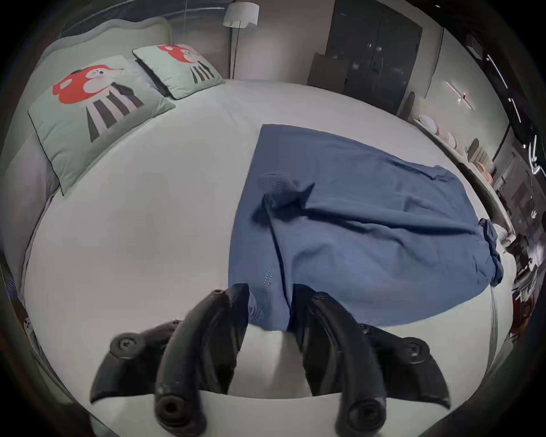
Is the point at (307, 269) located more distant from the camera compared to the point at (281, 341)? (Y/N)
Y
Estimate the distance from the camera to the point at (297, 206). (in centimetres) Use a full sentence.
By my estimate, the point at (297, 206) is 16.1 cm from the camera.
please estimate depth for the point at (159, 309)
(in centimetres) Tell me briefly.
The point at (159, 309) is at a depth of 9.3 cm.
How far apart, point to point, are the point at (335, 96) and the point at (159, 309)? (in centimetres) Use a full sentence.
The distance of the point at (335, 96) from the point at (159, 309) is about 108.1 cm.
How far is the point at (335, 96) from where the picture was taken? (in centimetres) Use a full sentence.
The estimated depth of the point at (335, 96) from the camera is 70.8 cm.
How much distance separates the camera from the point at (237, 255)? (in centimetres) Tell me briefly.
The point at (237, 255) sits 12.8 cm from the camera.
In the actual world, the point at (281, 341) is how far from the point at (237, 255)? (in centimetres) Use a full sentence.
From the point at (281, 341) to the point at (237, 255) it is 7.5 cm.
